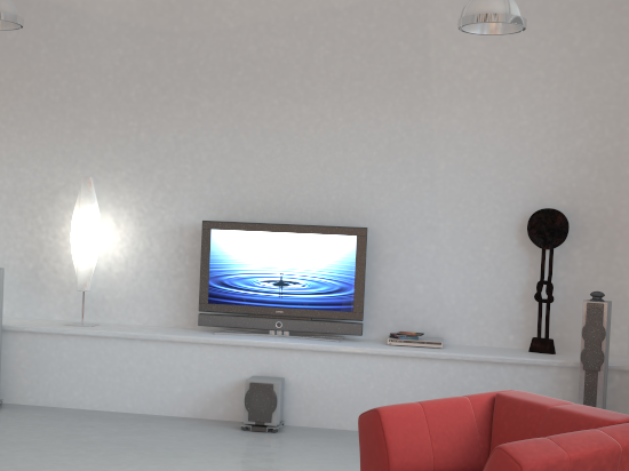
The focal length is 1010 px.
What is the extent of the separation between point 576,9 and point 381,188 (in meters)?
2.07

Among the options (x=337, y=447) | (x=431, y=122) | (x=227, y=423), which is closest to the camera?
(x=337, y=447)

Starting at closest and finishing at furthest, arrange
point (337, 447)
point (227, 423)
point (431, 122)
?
point (337, 447)
point (227, 423)
point (431, 122)

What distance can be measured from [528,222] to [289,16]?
8.48 ft

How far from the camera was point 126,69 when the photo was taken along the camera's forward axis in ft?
28.4

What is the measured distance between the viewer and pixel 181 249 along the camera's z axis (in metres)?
8.60

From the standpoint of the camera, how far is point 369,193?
839 cm

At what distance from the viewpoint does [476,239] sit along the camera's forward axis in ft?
27.1

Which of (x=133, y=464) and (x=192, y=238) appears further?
(x=192, y=238)

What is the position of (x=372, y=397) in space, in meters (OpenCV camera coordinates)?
(0.44, 1.24, 7.78)

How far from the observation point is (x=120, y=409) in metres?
8.04

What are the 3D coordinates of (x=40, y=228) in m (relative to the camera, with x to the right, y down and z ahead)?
(-2.39, -0.07, 8.77)

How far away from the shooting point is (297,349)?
7809mm

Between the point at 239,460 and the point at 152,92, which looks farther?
the point at 152,92

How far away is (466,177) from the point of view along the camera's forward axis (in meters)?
8.28

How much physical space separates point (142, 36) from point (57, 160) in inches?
51.2

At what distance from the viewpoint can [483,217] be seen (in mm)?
8263

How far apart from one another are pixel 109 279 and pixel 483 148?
3.34 metres

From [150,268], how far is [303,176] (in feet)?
5.03

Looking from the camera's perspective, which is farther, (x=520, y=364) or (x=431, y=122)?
(x=431, y=122)

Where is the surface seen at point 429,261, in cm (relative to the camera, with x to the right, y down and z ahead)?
(94, 21, 832)

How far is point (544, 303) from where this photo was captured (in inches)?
323

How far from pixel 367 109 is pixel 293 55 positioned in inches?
30.3
